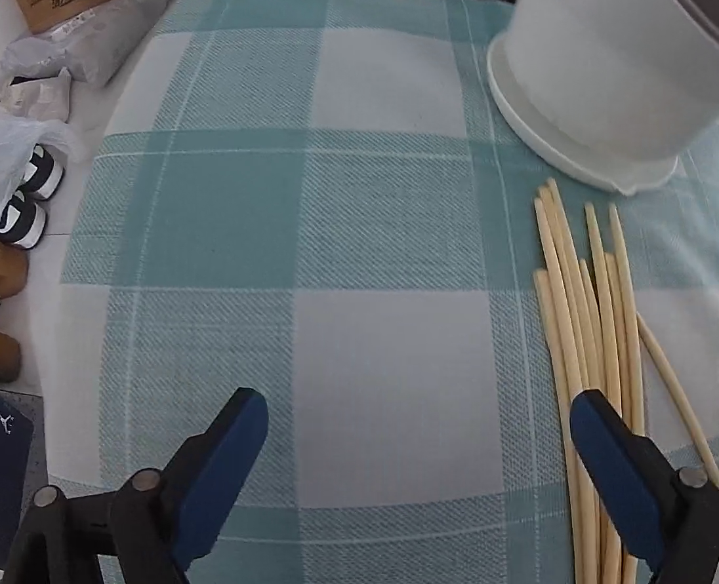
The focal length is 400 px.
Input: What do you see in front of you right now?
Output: I see my open gripper above a table with a checked green and white cloth, a group of thin wooden sticks on the right, a white container behind them, and shoes and bags on the floor to the left.
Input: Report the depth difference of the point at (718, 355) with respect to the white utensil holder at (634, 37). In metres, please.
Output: ~0.054 m
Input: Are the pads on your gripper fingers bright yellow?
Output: No, they're dark blue.
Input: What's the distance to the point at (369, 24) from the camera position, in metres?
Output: ~0.185 m
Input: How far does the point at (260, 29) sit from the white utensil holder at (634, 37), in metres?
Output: ~0.179 m
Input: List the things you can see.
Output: Wooden sticks, white container, checked tablecloth, shoes, plastic bags, gripper fingers
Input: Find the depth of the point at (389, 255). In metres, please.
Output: ~0.146 m
